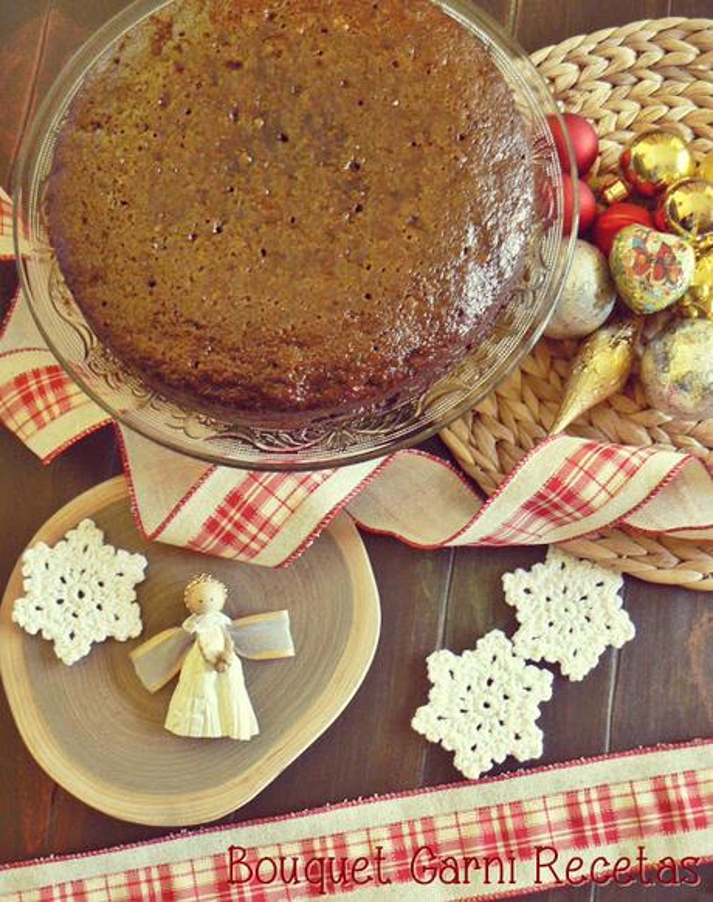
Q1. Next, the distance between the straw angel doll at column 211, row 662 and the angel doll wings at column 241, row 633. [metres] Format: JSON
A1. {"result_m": 0.027}

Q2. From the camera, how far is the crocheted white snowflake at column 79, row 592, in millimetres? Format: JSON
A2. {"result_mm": 991}

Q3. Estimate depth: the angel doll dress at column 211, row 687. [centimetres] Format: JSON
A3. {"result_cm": 96.5}

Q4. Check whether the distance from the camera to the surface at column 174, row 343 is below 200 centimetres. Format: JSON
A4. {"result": true}

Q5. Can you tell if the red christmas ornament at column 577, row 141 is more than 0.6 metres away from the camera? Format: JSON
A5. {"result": true}

